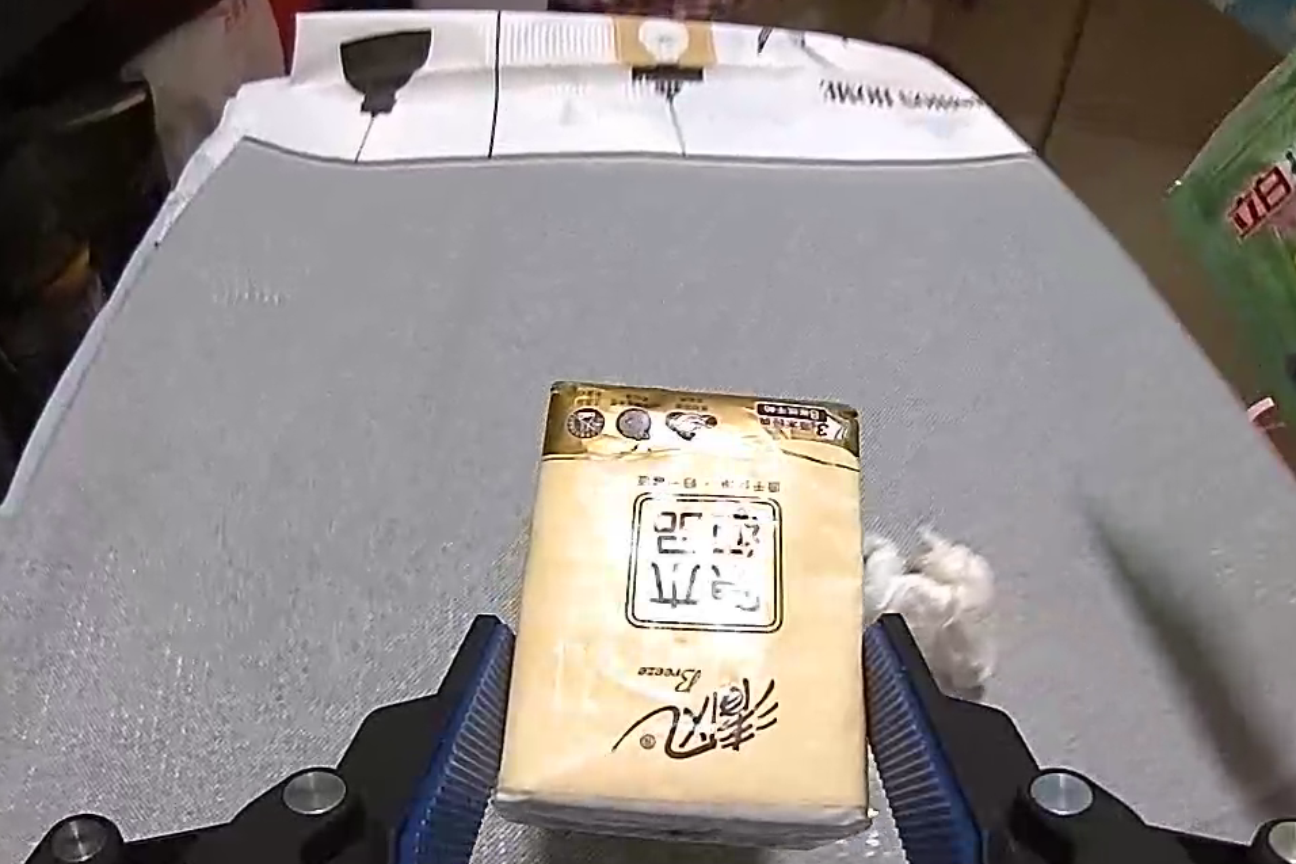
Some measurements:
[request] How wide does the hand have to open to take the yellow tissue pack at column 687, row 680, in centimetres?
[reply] I'd estimate 5.0 cm.
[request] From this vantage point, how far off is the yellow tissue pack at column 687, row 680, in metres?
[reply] Maybe 0.114 m.
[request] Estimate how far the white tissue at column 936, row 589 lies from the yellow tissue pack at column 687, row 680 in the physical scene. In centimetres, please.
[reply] roughly 10.4 cm
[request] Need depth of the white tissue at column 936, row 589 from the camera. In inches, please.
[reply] Roughly 7.8 in from the viewpoint.
